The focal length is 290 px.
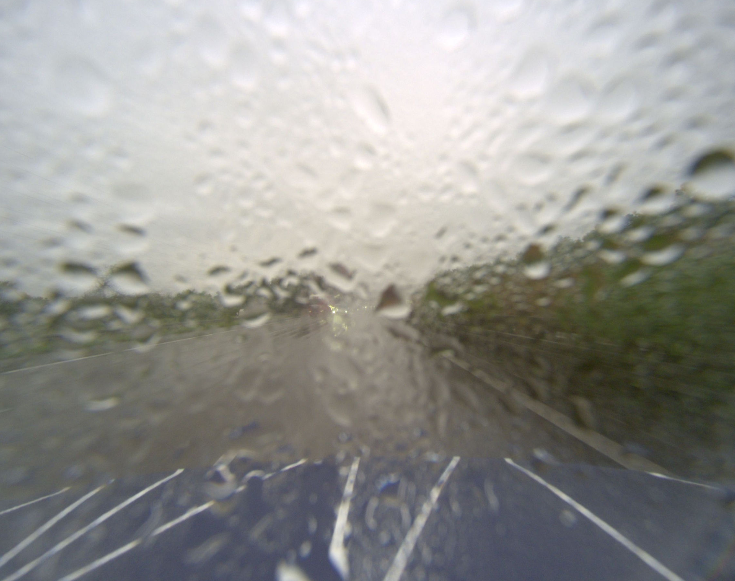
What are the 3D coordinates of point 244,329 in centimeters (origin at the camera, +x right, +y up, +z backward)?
(-1024, -325, -2377)

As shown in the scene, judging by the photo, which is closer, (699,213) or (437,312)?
(437,312)

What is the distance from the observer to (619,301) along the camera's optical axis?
4.19 metres

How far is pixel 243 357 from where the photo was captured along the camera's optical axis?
9.50 metres

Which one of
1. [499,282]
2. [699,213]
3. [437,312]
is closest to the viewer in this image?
[499,282]

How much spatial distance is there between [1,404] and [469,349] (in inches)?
442

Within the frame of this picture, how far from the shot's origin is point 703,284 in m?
3.40

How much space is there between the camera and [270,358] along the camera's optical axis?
373 inches

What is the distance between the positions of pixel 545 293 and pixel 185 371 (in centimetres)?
937

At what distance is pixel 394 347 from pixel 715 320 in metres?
6.59

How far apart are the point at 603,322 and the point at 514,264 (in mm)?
65119

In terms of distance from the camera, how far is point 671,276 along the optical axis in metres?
3.73

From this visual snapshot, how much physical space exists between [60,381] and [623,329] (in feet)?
38.0

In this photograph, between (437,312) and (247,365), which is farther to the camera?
(437,312)

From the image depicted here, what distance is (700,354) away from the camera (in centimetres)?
304

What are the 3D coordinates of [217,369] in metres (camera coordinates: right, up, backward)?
(-4.19, -2.20, -7.91)

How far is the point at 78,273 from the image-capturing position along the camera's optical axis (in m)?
32.1

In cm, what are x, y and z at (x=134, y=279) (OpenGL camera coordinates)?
(-2981, 131, -3658)

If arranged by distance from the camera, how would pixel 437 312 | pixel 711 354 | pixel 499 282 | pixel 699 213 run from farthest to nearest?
pixel 699 213
pixel 437 312
pixel 499 282
pixel 711 354

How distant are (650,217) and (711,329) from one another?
129 ft

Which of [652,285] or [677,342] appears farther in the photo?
[652,285]

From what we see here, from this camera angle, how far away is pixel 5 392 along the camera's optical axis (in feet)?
20.1

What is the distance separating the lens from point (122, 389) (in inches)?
237
